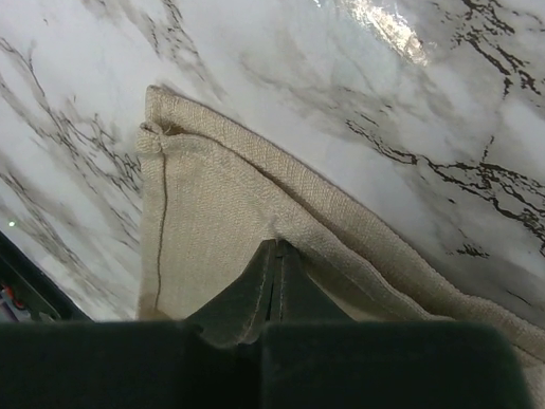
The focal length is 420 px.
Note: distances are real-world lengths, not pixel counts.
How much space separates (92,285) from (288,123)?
22.9 cm

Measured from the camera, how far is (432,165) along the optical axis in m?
0.10

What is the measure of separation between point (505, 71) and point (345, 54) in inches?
1.44

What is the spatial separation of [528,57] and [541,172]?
26 millimetres

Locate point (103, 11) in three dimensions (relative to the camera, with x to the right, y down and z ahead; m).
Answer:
(-0.057, -0.066, 0.142)

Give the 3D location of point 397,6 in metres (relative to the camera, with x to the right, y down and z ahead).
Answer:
(0.027, -0.043, 0.088)

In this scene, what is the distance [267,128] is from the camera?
0.13 meters

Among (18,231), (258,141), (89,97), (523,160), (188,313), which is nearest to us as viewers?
(523,160)

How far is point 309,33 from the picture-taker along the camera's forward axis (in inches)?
4.06

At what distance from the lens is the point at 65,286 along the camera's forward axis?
0.33 m

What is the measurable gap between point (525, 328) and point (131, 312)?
9.30 inches

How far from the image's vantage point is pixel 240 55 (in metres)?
0.12

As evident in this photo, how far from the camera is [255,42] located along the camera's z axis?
114mm

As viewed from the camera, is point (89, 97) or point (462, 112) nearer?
point (462, 112)

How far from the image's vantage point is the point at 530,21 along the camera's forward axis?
7.6cm

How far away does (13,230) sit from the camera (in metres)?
0.33

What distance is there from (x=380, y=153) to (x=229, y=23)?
2.19 inches

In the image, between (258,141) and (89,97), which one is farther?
(89,97)

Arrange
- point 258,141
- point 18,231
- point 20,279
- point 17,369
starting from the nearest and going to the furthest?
point 17,369 < point 258,141 < point 18,231 < point 20,279

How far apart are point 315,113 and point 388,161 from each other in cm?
2.4

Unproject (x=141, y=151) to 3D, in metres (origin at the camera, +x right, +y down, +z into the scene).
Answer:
(-0.052, -0.021, 0.166)

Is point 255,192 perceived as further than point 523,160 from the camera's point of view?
Yes

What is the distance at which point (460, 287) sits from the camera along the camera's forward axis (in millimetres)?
118
